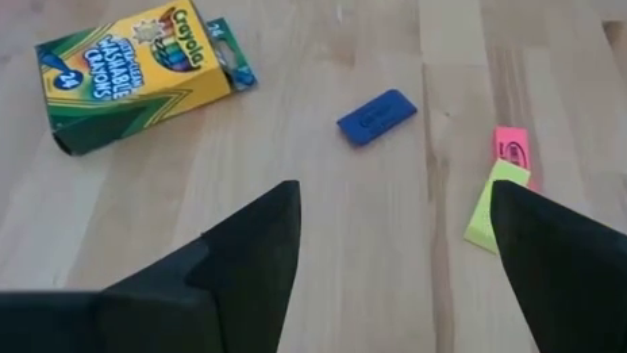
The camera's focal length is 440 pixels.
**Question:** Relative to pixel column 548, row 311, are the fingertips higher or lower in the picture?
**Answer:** The fingertips are higher in the picture.

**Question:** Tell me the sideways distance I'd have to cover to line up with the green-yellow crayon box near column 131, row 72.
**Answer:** The lateral shift required before the jaws line up with the green-yellow crayon box is 147 mm to the left.

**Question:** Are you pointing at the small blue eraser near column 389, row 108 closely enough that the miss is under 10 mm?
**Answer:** no

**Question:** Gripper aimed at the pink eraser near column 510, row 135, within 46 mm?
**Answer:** no

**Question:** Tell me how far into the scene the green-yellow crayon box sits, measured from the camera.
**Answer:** In camera coordinates, the green-yellow crayon box has a depth of 261 mm.

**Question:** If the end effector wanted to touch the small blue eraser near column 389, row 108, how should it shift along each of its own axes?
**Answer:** The fingertips will meet the small blue eraser near column 389, row 108 after a gripper-frame move of 9 mm to the right, 29 mm down and 168 mm forward.

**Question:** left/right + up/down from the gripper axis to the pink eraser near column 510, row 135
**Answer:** To line the gripper up with the pink eraser near column 510, row 135 in its own frame, it should move 82 mm to the right and 42 mm down.

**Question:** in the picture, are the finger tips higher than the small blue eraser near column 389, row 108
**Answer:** No.

